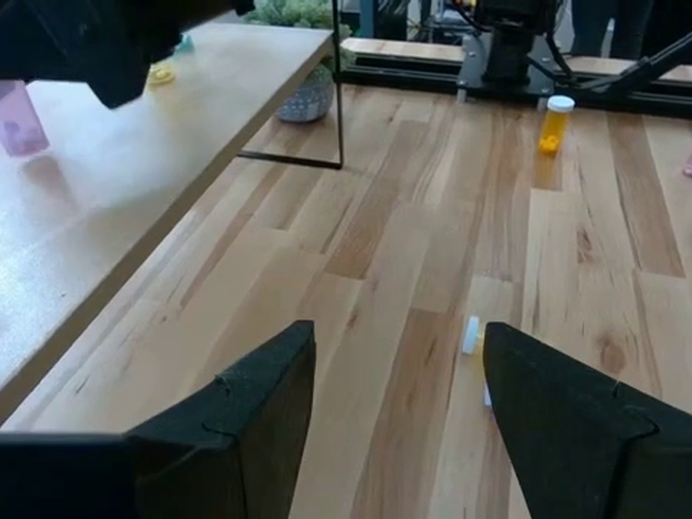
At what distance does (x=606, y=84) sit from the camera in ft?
1.92

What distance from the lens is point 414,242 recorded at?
0.43 metres

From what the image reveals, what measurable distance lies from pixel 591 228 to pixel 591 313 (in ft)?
0.36

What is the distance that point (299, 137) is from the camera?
581 millimetres

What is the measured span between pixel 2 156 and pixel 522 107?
1.869ft

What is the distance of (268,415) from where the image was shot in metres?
0.07

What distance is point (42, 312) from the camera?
0.20 meters

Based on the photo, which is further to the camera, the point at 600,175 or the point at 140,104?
the point at 600,175

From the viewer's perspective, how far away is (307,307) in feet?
1.26

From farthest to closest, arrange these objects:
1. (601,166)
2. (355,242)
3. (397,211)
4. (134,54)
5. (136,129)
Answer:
(601,166) → (397,211) → (355,242) → (136,129) → (134,54)

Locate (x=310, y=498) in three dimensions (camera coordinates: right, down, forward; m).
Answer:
(-0.021, 0.143, 0.278)

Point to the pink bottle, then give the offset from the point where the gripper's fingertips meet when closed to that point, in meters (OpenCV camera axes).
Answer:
[10,116], offset (-0.196, -0.098, 0.151)

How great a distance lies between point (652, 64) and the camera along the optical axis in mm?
551

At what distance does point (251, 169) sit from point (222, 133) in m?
0.24

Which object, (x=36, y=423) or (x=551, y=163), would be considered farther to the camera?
(x=551, y=163)

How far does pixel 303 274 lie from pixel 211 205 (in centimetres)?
14.7

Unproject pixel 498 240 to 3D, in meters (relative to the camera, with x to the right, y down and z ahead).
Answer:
(0.142, -0.018, 0.429)

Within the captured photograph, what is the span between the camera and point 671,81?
1.973 feet
